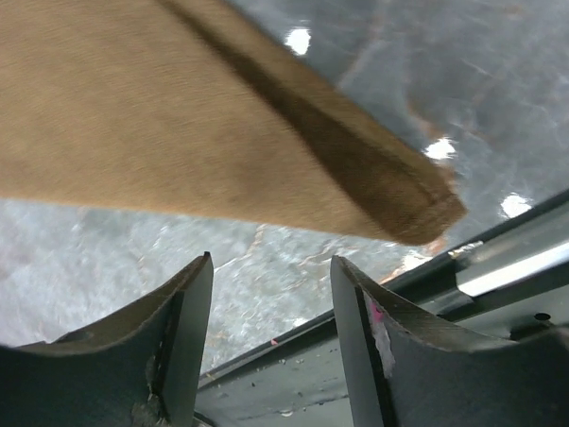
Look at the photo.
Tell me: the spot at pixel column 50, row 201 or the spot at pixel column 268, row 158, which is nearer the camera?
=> the spot at pixel column 268, row 158
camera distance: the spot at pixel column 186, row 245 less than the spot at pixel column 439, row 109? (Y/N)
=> N
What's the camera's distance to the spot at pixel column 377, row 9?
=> 11.2cm
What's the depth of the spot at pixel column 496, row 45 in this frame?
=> 10.9cm
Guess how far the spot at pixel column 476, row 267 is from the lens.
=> 18.2cm
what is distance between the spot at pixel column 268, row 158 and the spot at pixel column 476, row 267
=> 11.5cm
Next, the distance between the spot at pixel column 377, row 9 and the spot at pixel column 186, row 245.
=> 17.0cm
